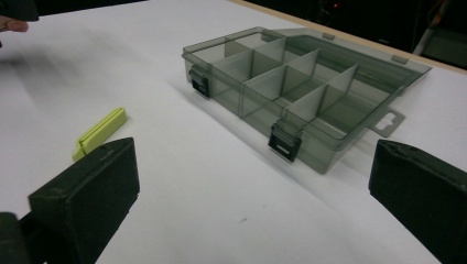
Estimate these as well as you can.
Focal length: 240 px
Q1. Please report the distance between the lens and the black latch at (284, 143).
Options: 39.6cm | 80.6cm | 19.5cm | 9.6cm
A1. 19.5cm

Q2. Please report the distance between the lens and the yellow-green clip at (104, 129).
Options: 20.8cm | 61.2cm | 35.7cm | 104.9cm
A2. 20.8cm

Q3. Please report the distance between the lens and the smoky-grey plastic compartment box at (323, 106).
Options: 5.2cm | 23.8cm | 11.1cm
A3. 23.8cm

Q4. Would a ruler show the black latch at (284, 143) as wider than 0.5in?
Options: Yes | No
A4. Yes

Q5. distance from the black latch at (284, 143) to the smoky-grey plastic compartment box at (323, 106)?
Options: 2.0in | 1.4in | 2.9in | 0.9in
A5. 2.9in

